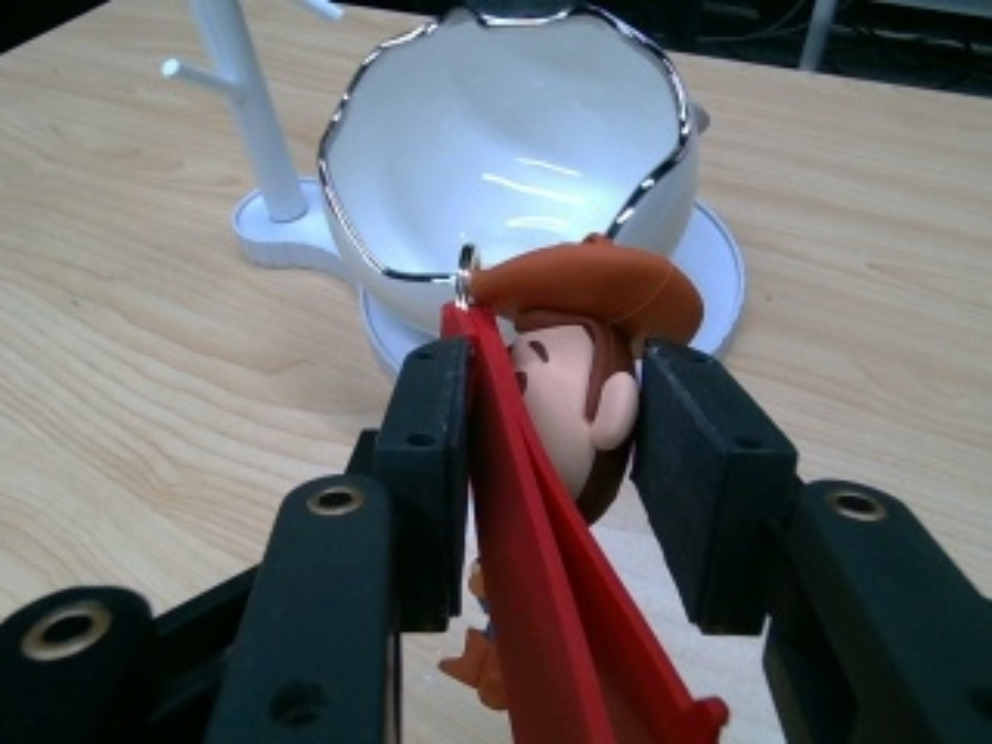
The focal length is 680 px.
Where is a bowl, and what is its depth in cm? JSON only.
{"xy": [509, 144], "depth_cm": 30.7}
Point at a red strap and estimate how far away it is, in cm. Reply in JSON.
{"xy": [568, 671], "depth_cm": 6.1}
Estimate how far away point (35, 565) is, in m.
0.244
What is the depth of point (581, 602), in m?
0.076
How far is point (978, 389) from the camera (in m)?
0.256
